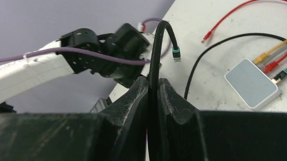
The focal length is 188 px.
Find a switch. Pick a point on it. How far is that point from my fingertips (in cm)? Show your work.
Where the fingertips would meet: pixel (152, 80), depth ≈ 14.9 cm
Switch: pixel (252, 82), depth ≈ 39.6 cm
Ahead = object depth - fingertip depth = 39.6 - 14.9 = 24.7 cm
Right of the fingertips ≈ 20.7 cm
Down from the fingertips ≈ 3.6 cm
Straight-line distance = sqrt(ahead^2 + right^2 + down^2) = sqrt(24.7^2 + 20.7^2 + 3.6^2) = 32.4 cm
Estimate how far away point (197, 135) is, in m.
0.04
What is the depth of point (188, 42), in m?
0.62
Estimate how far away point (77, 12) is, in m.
0.65
